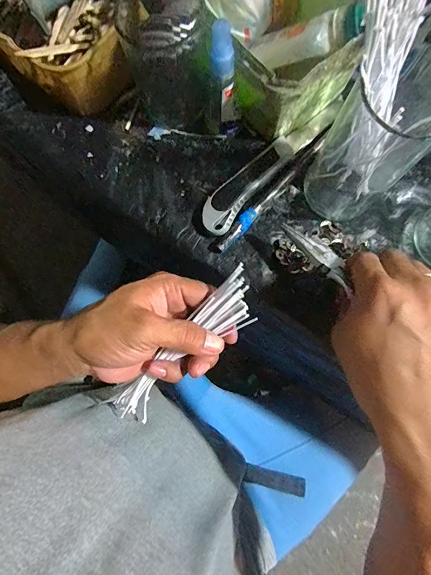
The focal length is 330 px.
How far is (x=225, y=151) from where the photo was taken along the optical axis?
34.2 cm

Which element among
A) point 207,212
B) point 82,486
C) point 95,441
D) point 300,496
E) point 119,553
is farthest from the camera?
point 300,496

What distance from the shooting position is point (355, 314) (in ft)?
0.78

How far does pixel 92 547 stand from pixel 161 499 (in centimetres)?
7.3

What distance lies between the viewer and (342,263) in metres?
0.28

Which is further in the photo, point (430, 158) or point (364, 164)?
point (430, 158)

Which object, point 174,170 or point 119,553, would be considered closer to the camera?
point 119,553

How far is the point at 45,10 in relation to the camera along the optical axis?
29.7cm

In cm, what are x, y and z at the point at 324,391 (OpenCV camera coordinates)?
(17.1, 16.3, 51.5)

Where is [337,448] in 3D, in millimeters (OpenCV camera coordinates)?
(189, 249, 507)

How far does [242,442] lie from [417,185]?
0.40m

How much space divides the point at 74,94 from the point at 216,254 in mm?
203

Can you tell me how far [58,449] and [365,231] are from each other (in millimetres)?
326

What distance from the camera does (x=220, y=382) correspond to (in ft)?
1.68

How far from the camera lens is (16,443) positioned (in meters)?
0.23

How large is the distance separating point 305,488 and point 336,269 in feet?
1.18

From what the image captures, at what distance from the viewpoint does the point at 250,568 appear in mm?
448

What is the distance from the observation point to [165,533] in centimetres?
24.0

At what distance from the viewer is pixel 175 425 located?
355 millimetres

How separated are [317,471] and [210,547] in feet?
0.94

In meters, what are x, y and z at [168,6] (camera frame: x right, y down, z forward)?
(-0.035, -0.211, 0.246)

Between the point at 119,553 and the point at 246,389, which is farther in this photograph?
the point at 246,389

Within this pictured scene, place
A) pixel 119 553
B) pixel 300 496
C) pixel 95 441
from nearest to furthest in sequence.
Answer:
pixel 119 553, pixel 95 441, pixel 300 496
